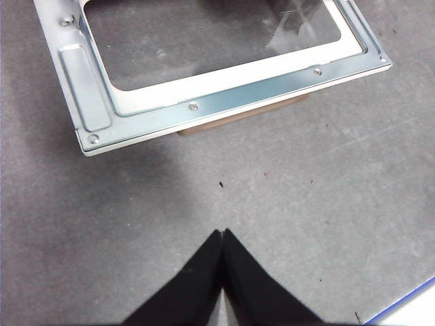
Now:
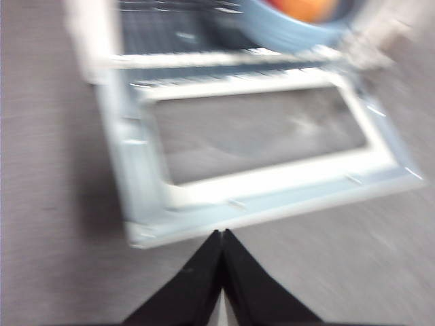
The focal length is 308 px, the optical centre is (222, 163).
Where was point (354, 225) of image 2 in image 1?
[322, 122]
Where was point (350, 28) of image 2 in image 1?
out of view
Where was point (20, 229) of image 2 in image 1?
out of view
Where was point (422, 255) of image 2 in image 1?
[390, 145]
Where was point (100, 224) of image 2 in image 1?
[56, 141]
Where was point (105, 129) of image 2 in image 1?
[45, 42]
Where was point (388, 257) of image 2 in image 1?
[356, 149]
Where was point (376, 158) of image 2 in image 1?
[342, 48]
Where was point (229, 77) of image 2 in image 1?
out of view
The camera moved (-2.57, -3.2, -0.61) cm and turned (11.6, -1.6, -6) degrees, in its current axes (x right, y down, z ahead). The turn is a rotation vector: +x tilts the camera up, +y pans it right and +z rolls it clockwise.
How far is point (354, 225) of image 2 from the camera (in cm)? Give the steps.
In image 1: (322, 122)
Lens distortion: small
Without the rotation = (322, 122) rotated by (-11.6, 1.6, 6) degrees = (332, 196)
Parallax in y = 196 − 225 = -29 px
Pixels from centre = 196 − 163 = 33 px
Depth = (focal length × move down − pixels from centre × move ahead) / parallax = (308 × (-3.2) − 33 × (-0.61)) / (-29) = (-985.6 − (-20.13)) / (-29) = -965.47 / (-29) = 33.3 cm
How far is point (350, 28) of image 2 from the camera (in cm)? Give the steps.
In image 1: out of view, so can't triangulate
Estimated depth ≈ 33.9 cm
